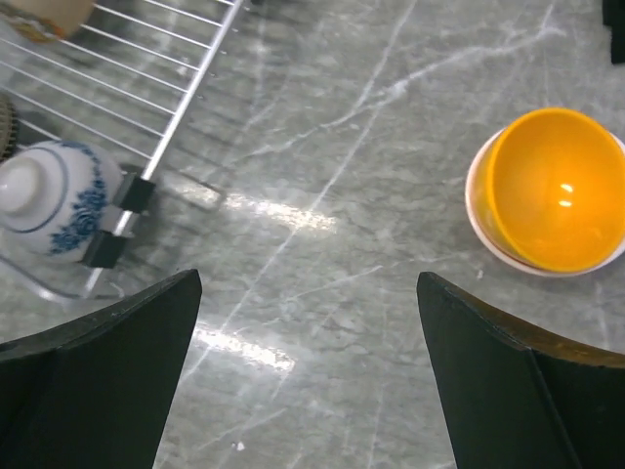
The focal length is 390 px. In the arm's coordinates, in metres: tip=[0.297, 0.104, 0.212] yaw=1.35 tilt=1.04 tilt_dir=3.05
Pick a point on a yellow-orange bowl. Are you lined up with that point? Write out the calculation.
Yellow-orange bowl: pixel (557, 191)
Spot straight below the gripper: (365, 286)
Offset right in the image ≈ 0.150 m
Offset up in the image ≈ 0.071 m
Image right, in the arm's axes = (cos(yaw), sin(yaw)) = (cos(1.35), sin(1.35)) = (0.219, 0.976)
Image up, in the arm's axes = (-sin(yaw), cos(yaw)) = (-0.976, 0.219)
Move = offset right · image right + offset up · image up = 0.150 · (0.219, 0.976) + 0.071 · (-0.976, 0.219) = (-0.036, 0.162) m
New position = tip + move = (0.297, 0.104) + (-0.036, 0.162) = (0.261, 0.266) m
Length of the move = √((-0.036)² + 0.162²) = 0.166 m
Lined up (within 0.02 m)? 0.166 ≥ 0.02, so no
